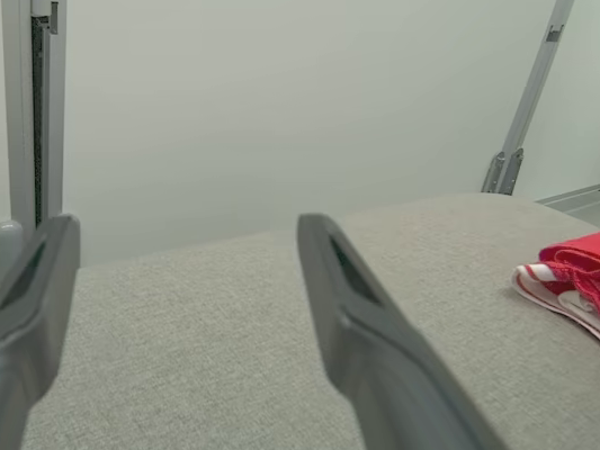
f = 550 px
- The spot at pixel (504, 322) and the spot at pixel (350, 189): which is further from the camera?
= spot at pixel (350, 189)
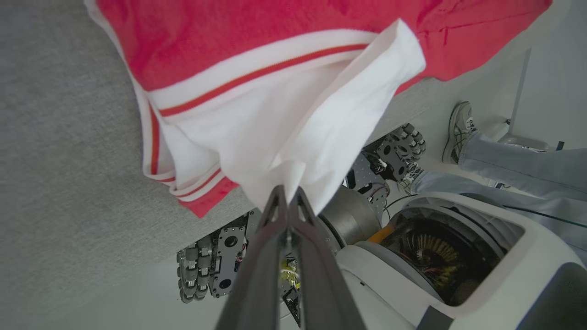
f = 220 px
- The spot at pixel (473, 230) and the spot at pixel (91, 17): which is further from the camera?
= spot at pixel (473, 230)
